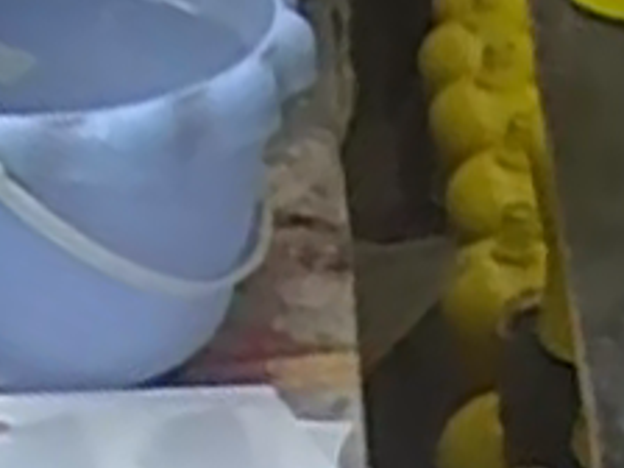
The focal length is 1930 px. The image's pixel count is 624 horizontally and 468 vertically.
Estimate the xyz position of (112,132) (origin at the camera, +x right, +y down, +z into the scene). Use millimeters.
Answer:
(-55, -28, 543)

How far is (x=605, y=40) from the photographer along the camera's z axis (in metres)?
1.09

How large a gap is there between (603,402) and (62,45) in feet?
0.85

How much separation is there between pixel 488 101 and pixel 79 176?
4.257 ft

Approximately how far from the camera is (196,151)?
1.853 feet

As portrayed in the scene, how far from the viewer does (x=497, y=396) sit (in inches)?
51.84

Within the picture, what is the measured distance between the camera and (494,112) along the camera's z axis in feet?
5.97

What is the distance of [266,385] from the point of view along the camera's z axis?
2.088 ft

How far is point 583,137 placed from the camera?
38.68 inches

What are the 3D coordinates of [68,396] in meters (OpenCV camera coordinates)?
(-0.076, 0.051, 0.611)

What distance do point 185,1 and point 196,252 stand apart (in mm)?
111

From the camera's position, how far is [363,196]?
226.7 centimetres

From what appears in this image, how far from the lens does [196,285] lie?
59.4 centimetres

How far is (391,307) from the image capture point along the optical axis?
1.06 meters

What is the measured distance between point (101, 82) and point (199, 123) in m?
0.13

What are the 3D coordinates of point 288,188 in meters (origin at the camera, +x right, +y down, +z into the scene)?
(-0.009, -0.018, 0.748)
